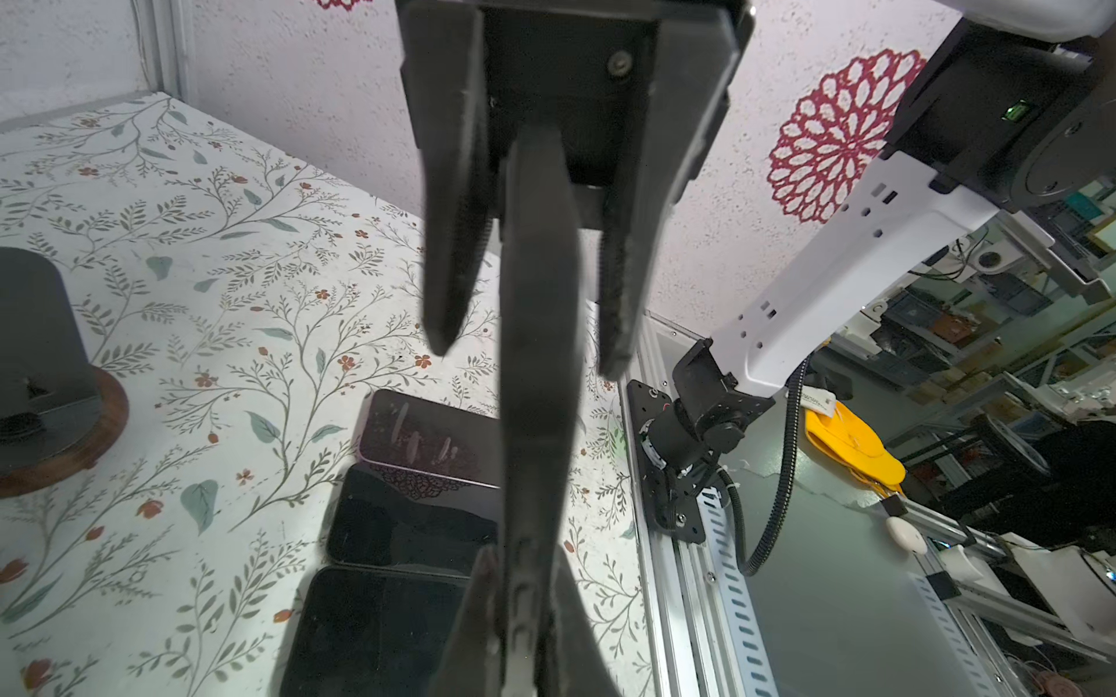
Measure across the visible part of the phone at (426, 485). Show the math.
True size ≈ 13.6 cm
Opposite edges: (404, 568), (448, 406)
Size in the image = √((448 − 404)² + (568 − 406)²) = 168 px
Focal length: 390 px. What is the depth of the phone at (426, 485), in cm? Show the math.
Depth = focal length × true size ÷ size in the image = 390 × 13.6 ÷ 168 = 31.6 cm
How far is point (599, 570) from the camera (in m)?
0.351
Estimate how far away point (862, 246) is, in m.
0.276
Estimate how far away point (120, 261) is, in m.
0.345
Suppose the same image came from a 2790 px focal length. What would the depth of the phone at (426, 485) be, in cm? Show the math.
Depth = focal length × true size ÷ size in the image = 2790 × 13.6 ÷ 168 = 225.9 cm
